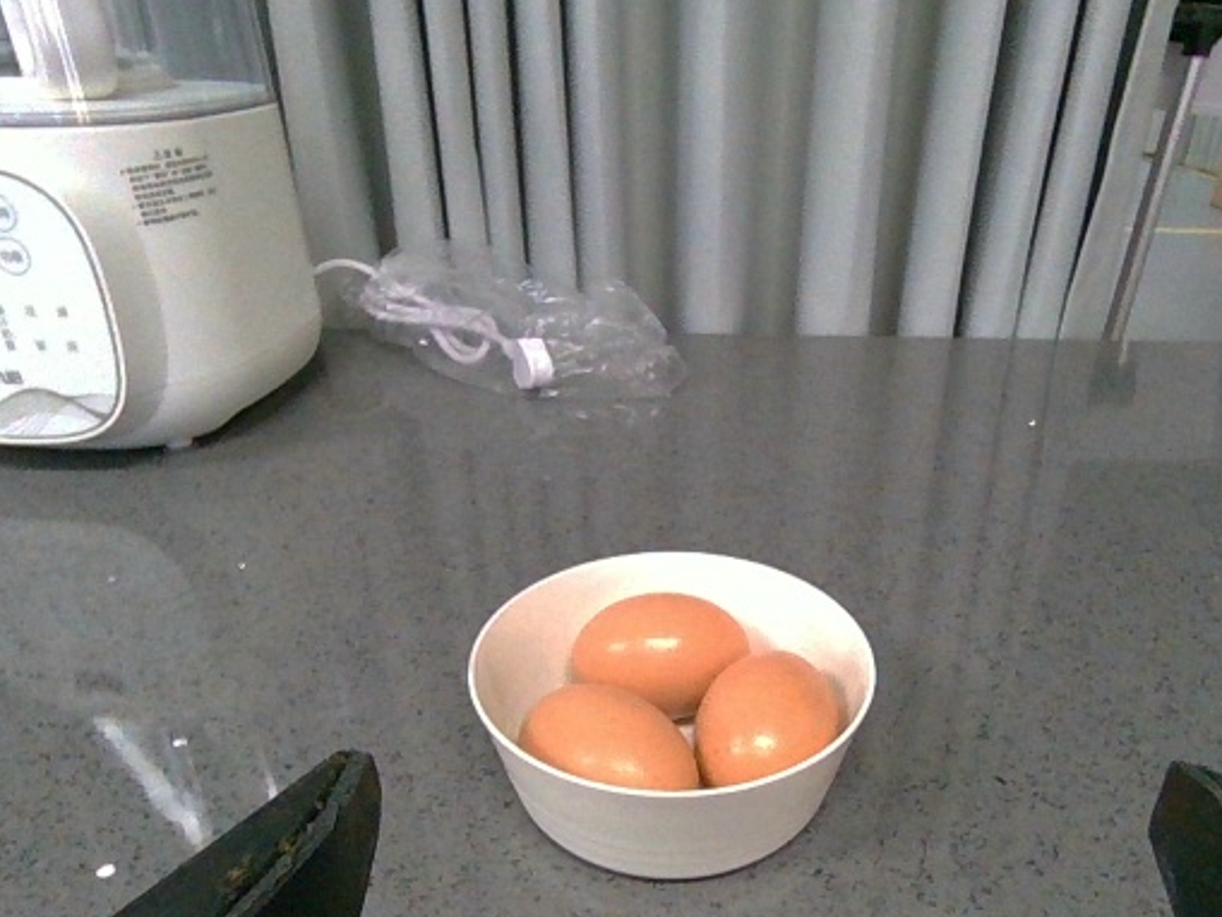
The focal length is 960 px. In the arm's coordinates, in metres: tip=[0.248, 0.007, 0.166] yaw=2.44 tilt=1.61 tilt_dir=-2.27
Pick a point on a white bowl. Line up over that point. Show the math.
White bowl: at (673, 826)
Spot straight below the gripper: below the image
Offset right in the image ≈ -0.012 m
Offset up in the image ≈ 0.107 m
Image right, in the arm's axes = (cos(yaw), sin(yaw)) = (cos(2.44), sin(2.44)) = (-0.764, 0.645)
Image up, in the arm's axes = (-sin(yaw), cos(yaw)) = (-0.645, -0.764)
Move = offset right · image right + offset up · image up = -0.012 · (-0.764, 0.645) + 0.107 · (-0.645, -0.764) = (-0.060, -0.089) m
Goal = tip + move = (0.248, 0.007) + (-0.060, -0.089) = (0.188, -0.082) m
Length of the move = √((-0.060)² + (-0.089)²) = 0.107 m
Lined up before the move (within 0.02 m)? 0.107 ≥ 0.02, so no
